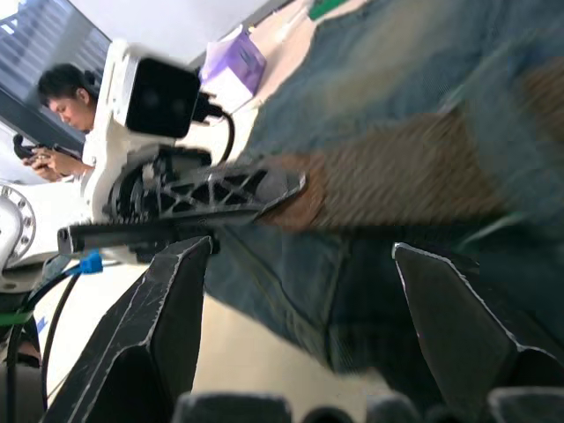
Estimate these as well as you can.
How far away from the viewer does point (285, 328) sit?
19.2 centimeters
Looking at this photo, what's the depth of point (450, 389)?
7.5 centimeters
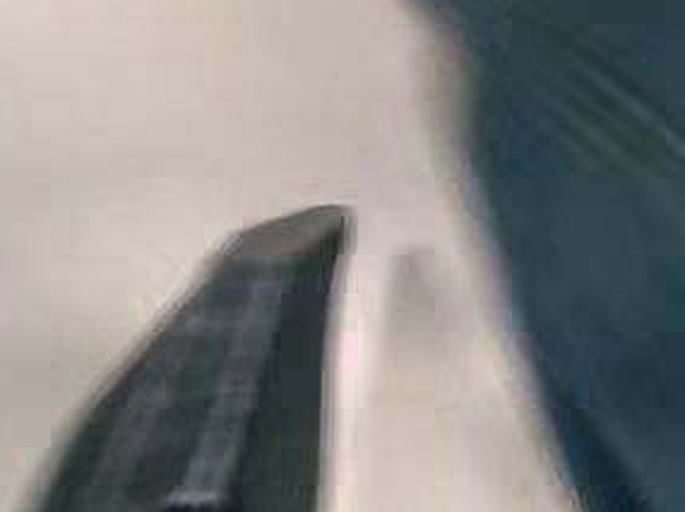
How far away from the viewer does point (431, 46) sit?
13.1 centimeters
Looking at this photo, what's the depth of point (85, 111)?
13.6 centimeters
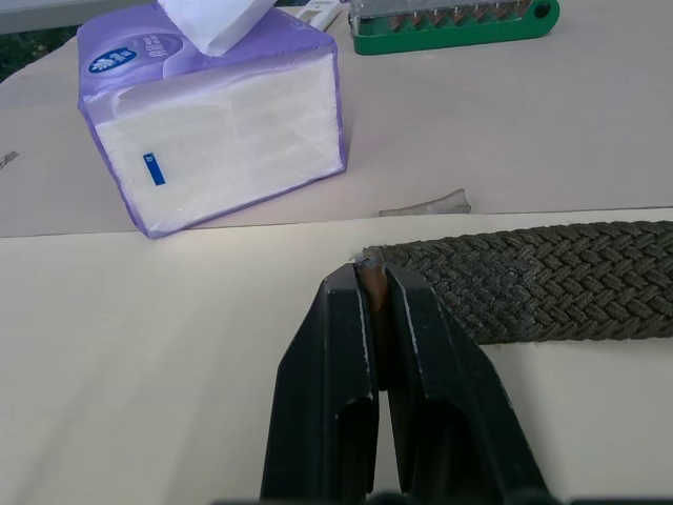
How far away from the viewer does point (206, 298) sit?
14.5 centimeters
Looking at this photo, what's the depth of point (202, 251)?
16.3 centimeters
